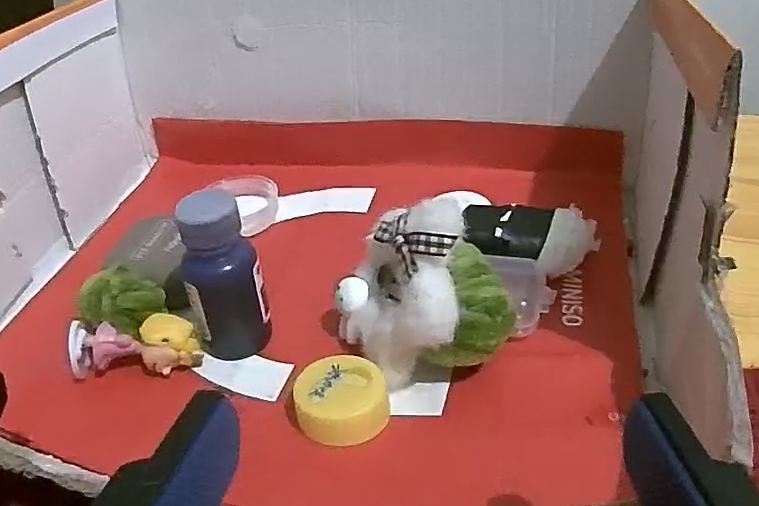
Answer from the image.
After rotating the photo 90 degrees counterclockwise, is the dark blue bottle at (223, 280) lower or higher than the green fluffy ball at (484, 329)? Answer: lower
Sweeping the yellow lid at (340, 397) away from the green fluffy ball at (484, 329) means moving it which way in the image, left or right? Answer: left
